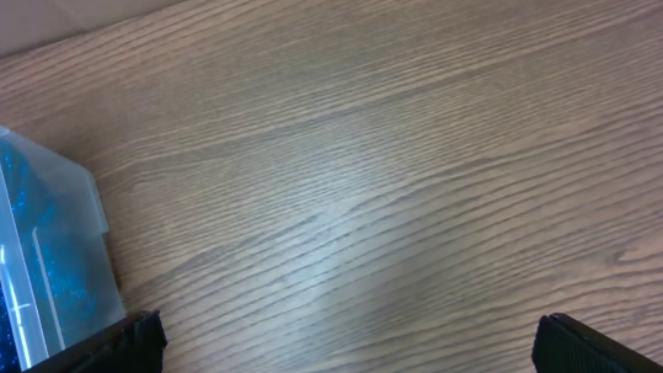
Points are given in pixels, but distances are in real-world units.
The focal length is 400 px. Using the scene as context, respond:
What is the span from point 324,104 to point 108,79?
219mm

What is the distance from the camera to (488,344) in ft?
1.107

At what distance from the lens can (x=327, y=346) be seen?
0.347 m

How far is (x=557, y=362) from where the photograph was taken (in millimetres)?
83

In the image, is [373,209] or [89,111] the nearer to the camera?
[373,209]

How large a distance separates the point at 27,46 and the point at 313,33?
0.291 m

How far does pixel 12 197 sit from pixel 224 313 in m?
0.179

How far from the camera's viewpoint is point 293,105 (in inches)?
15.32

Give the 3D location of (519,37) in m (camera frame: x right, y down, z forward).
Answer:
(0.187, -0.148, 0.386)

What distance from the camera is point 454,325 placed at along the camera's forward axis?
1.123 feet

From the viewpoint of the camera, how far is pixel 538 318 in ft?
1.109

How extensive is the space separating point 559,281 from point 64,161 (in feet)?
1.466

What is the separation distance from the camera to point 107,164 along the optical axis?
15.39 inches

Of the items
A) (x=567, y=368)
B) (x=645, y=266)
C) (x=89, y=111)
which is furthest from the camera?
(x=89, y=111)

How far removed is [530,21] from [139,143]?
1.325ft

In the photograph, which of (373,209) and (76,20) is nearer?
(373,209)

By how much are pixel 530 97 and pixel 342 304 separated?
0.263 m

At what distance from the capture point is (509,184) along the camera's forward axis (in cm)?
36.1

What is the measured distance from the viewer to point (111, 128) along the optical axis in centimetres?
39.7

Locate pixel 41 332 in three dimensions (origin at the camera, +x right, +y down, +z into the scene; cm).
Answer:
(-16.9, 8.5, 23.7)

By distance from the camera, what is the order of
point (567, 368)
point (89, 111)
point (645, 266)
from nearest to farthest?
point (567, 368), point (645, 266), point (89, 111)

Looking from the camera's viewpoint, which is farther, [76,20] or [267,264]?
[76,20]

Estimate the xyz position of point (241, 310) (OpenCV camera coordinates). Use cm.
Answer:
(-7.9, 11.1, 35.7)
